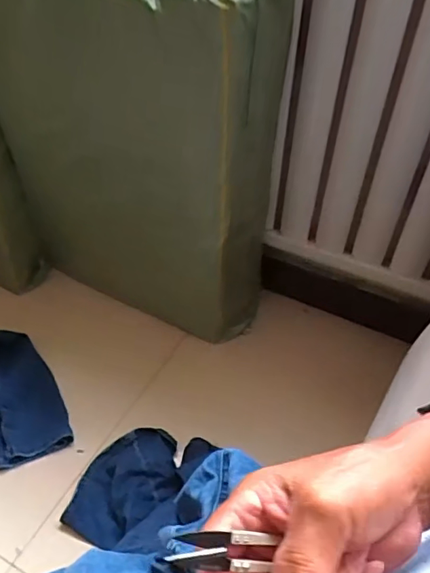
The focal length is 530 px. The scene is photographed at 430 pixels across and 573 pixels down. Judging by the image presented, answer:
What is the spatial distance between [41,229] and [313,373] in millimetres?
708

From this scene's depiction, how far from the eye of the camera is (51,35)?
90.3cm

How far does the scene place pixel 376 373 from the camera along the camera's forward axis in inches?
48.13

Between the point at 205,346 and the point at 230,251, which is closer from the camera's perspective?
the point at 230,251

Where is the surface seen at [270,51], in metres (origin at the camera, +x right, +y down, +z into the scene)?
(0.080, -0.342, 0.893)

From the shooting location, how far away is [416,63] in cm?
80.4

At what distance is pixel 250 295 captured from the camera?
1.179m

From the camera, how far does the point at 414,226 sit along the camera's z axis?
100.3 centimetres

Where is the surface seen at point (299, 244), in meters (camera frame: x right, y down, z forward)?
(0.173, -0.076, 1.165)

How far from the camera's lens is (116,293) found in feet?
4.167

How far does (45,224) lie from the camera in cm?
122.6

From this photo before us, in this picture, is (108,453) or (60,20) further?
(108,453)

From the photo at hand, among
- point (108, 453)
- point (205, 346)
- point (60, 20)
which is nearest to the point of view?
point (60, 20)

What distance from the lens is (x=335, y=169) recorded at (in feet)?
3.776

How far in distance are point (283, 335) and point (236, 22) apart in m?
0.668

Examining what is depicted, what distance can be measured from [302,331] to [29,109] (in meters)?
0.730

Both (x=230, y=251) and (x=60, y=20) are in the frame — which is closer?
(x=60, y=20)

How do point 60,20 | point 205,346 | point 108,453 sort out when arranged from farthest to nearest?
point 205,346 > point 108,453 > point 60,20

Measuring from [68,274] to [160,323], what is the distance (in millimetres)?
264

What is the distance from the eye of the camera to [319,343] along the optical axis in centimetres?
124.4

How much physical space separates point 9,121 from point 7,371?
0.492 m

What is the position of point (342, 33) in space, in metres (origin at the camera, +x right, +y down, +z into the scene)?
(0.209, -0.411, 1.010)

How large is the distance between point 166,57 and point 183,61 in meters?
0.026
